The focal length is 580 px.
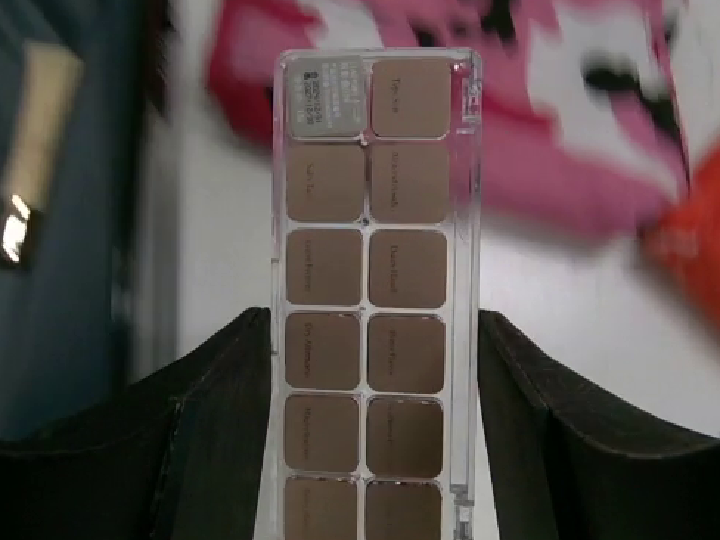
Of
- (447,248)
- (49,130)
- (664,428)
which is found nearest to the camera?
(664,428)

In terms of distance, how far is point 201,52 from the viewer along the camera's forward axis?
1.172ft

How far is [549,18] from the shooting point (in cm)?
33.5

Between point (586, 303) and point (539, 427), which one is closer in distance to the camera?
point (539, 427)

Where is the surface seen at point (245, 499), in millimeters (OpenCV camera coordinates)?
(-23, 46, 117)

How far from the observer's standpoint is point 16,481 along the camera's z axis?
4.9 centimetres

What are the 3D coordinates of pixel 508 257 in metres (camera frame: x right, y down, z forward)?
(0.088, -0.007, 0.336)

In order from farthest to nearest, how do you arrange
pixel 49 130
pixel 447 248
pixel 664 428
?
1. pixel 49 130
2. pixel 447 248
3. pixel 664 428

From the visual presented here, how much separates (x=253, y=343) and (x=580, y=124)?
26.2 centimetres

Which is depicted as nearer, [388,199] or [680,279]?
[388,199]

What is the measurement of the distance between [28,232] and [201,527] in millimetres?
248

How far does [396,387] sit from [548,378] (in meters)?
0.046

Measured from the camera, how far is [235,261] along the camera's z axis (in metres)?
0.325

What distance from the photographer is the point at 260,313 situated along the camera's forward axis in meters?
0.141

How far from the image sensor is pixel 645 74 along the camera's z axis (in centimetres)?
33.1

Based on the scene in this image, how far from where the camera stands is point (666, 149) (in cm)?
31.4

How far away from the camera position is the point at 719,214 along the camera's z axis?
31.3 centimetres

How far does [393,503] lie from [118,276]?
0.618 ft

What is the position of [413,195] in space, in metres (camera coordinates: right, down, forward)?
(0.012, -0.017, 0.132)

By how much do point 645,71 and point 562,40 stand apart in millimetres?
54

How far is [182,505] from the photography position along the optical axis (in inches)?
3.31

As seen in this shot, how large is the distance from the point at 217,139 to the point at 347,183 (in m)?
0.229
